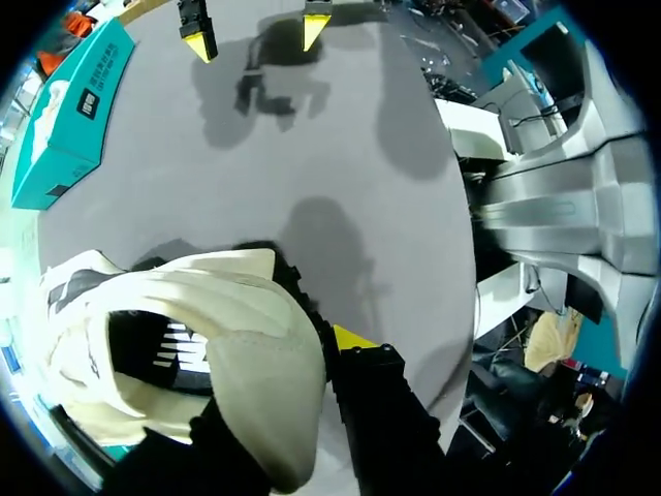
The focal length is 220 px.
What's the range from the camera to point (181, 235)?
246 mm.
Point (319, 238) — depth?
272 mm.
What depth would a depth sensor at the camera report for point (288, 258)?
268 mm.
